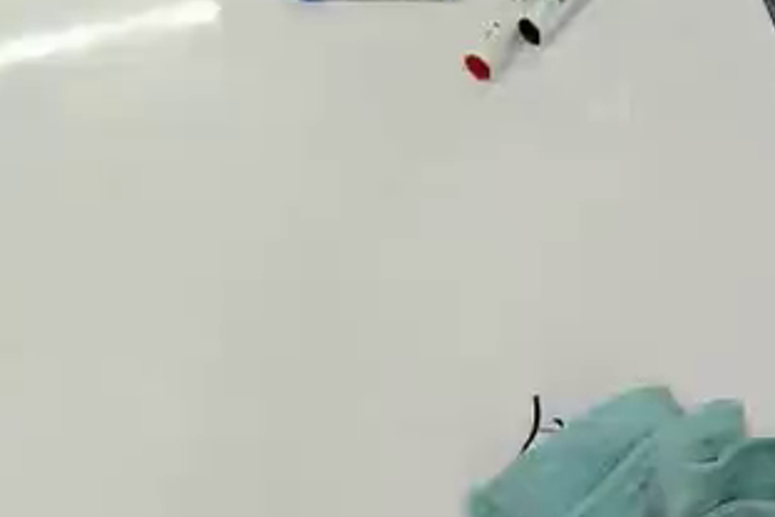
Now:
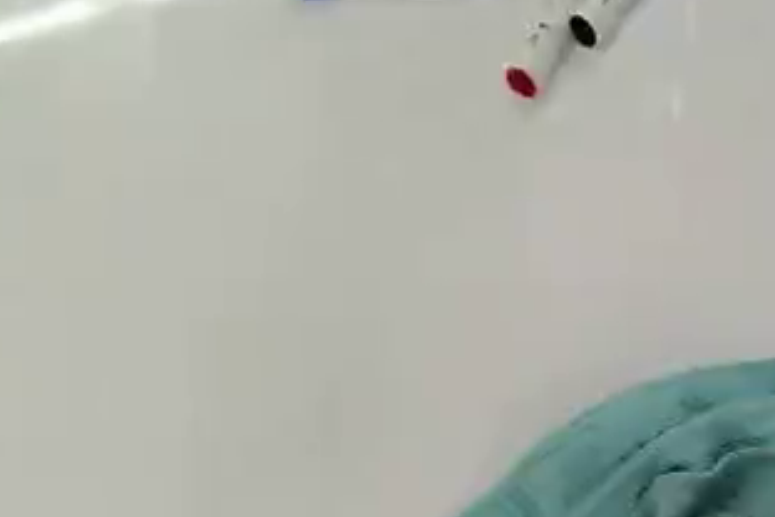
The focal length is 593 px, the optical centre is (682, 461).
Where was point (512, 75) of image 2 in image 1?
[470, 61]
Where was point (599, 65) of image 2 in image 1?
[544, 61]
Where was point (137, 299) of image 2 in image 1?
[145, 225]
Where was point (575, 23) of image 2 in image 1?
[523, 25]
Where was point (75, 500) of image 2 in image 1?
[83, 377]
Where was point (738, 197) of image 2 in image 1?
[650, 159]
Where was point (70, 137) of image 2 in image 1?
[90, 102]
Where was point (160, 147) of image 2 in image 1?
[169, 111]
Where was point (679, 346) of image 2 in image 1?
[596, 266]
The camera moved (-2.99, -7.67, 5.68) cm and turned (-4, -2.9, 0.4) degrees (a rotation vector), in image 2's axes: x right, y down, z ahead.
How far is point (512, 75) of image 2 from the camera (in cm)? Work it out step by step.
Match in image 1: (470, 61)
Lens distortion: small
With the camera's turn undone = (470, 61) rotated by (4, 2.9, -0.4) degrees = (490, 7)
Shift in y = 7 - 75 = -68 px
Pixels from centre = 7 - 461 = -454 px
Depth = (focal length * move down - pixels from centre * move ahead) / shift = (593 * (-7.67) - (-454) * 5.68) / (-68) = (-4548.31 - (-2578.72)) / (-68) = -1969.59 / (-68) = 29.0 cm
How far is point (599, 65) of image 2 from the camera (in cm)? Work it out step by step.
Match in image 1: (544, 61)
Lens distortion: small
With the camera's turn undone = (544, 61) rotated by (4, 2.9, -0.4) degrees = (566, 3)
Shift in y = 3 - 65 = -62 px
Pixels from centre = 3 - 461 = -458 px
Depth = (focal length * move down - pixels from centre * move ahead) / shift = (593 * (-7.67) - (-458) * 5.68) / (-62) = (-4548.31 - (-2601.44)) / (-62) = -1946.87 / (-62) = 31.4 cm
